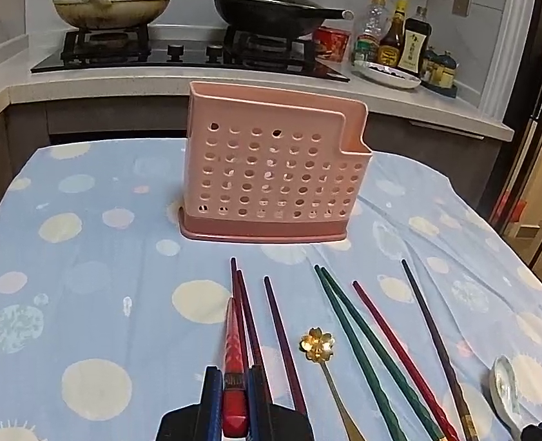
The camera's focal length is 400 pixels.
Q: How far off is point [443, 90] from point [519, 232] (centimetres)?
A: A string stretched from point [519, 232] to point [443, 90] would measure 152.8 cm.
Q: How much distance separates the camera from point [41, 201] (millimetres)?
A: The depth of point [41, 201] is 407 mm.
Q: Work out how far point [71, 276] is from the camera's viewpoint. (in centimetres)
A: Point [71, 276] sits 31.6 cm from the camera.
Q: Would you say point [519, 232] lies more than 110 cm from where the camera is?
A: yes
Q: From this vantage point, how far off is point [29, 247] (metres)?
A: The distance from the camera to point [29, 247] is 0.337 m.
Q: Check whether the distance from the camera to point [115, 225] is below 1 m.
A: yes
